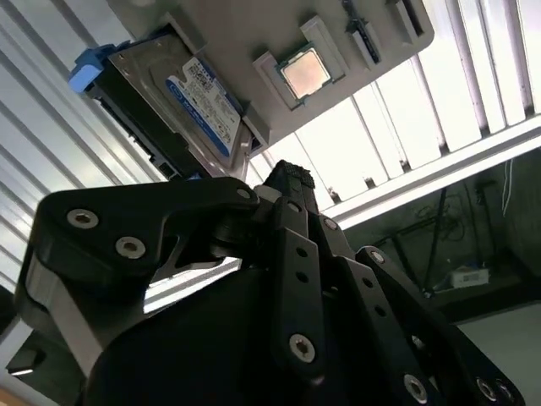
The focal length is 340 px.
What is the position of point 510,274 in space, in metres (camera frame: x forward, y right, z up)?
(1.519, 1.105, -0.335)

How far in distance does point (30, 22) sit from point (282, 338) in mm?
353

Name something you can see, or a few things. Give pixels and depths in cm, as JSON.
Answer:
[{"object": "disk", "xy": [182, 97], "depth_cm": 19.8}]

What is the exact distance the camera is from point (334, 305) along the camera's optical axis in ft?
0.29

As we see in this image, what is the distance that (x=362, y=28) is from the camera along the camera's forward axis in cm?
25.3

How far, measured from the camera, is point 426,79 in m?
0.30

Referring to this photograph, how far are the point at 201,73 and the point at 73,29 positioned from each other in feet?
0.44

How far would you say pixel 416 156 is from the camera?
1.124 ft

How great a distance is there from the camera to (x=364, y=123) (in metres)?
0.33

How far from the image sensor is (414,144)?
0.34 meters

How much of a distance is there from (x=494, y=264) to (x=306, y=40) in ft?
5.30

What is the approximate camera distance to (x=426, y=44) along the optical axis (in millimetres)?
278

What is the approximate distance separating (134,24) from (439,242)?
146.7 centimetres

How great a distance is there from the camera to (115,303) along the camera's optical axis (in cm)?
7.0

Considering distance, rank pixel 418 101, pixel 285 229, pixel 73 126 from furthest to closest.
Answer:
pixel 73 126
pixel 418 101
pixel 285 229

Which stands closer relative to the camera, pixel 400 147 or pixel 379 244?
pixel 400 147

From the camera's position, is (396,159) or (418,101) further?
(396,159)

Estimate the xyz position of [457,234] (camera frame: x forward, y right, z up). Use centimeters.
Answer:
(141.5, 80.2, -14.1)
